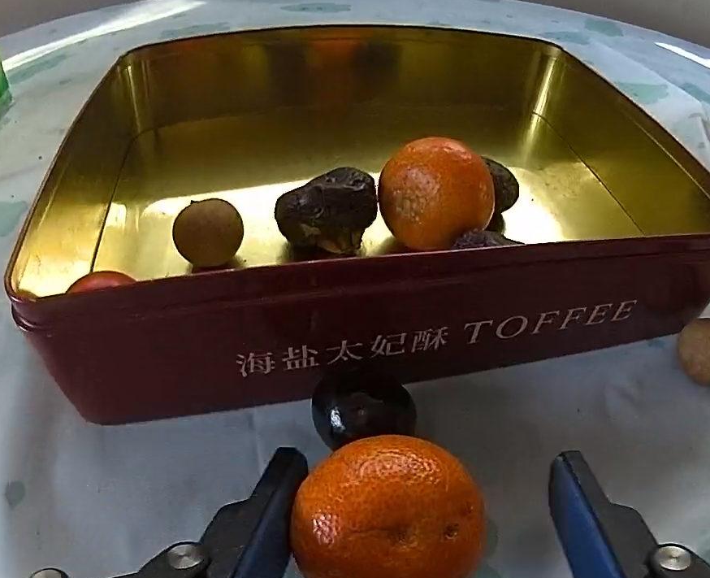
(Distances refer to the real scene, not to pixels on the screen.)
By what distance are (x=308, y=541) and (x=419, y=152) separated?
0.127 metres

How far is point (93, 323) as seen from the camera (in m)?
0.105

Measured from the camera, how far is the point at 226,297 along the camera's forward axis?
10.8 cm

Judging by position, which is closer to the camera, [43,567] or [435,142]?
[43,567]

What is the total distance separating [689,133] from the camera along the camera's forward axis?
0.918ft

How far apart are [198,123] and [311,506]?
0.716ft

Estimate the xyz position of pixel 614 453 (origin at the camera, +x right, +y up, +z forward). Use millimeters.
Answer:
(77, -49, 129)

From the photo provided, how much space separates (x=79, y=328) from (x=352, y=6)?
17.15 inches

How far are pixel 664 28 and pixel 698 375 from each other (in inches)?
29.98

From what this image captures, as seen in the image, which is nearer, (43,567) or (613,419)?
(43,567)

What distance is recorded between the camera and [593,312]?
139 millimetres

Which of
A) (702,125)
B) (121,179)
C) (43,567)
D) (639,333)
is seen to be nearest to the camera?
(43,567)

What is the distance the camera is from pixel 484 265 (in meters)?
0.116

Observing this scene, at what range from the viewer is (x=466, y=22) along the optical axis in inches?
16.75

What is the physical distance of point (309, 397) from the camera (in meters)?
0.141

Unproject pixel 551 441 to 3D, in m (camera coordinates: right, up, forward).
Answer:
(0.056, -0.044, 0.133)

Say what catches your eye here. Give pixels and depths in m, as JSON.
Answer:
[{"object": "dark glossy fruit", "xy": [361, 410], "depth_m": 0.117}, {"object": "mandarin", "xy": [389, 524], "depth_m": 0.086}]

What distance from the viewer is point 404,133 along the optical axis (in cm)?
25.1
